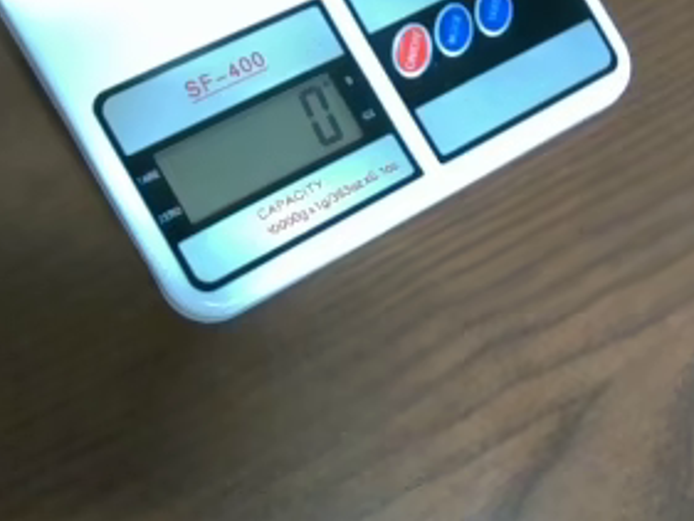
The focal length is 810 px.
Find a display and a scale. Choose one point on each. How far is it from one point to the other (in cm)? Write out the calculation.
Display: pixel (297, 127), depth: about 20.5 cm
Scale: pixel (302, 13), depth: about 21.1 cm
Offset across the image: about 3.1 cm
Depth offset = 21.1 - 20.5 = 0.6 cm
Straight-line distance = sqrt(offset across the image^2 + depth offset^2) = sqrt(3.1^2 + 0.6^2) = 3.2 cm
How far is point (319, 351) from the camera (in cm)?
20.7
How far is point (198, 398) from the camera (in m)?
0.198
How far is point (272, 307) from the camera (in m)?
0.208
